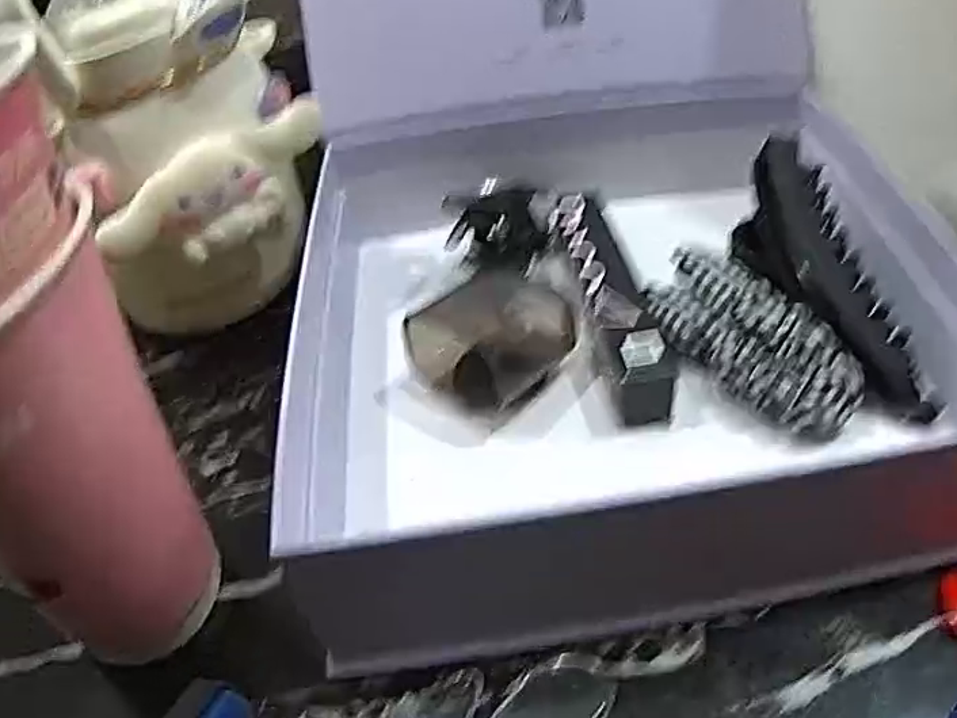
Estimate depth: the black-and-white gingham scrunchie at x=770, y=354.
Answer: Roughly 27.5 cm.
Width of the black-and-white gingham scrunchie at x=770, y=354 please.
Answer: Roughly 4.0 cm.
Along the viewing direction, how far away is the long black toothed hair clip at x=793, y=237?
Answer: Roughly 28.6 cm.
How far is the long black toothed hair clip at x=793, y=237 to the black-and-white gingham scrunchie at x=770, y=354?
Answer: Roughly 4.7 cm.
